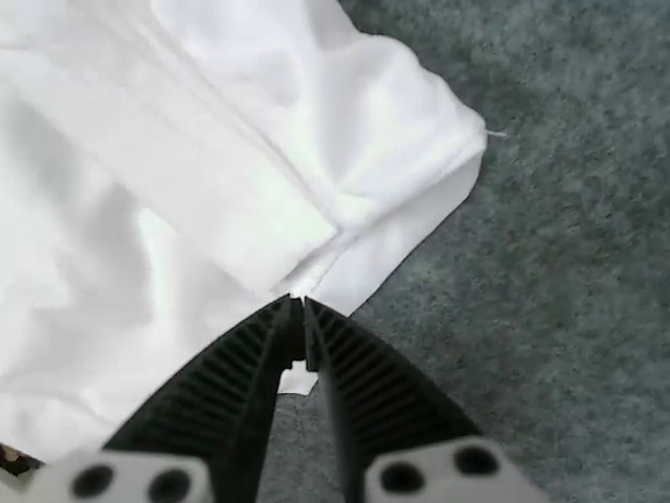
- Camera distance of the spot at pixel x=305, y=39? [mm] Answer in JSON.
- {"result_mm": 123}
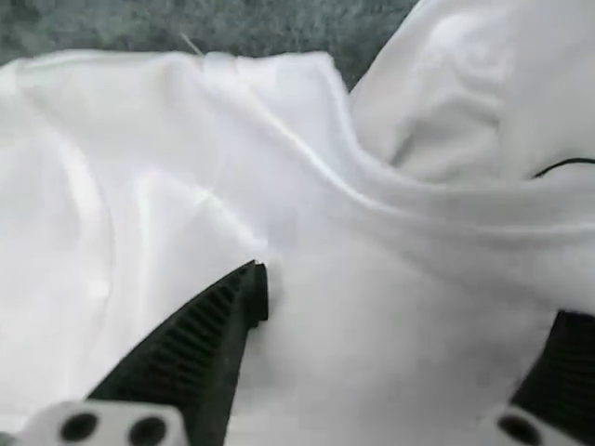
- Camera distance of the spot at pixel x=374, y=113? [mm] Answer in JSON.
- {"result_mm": 142}
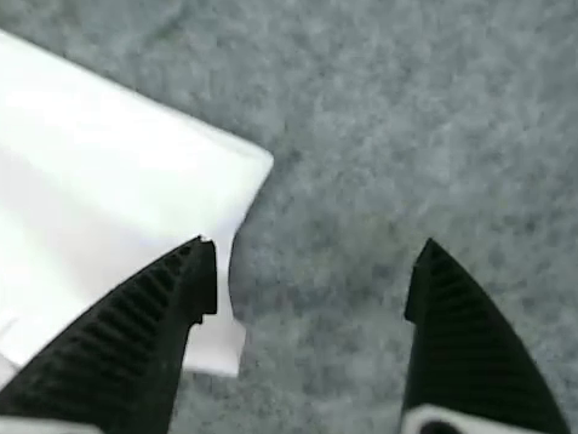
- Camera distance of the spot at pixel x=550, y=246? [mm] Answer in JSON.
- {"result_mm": 167}
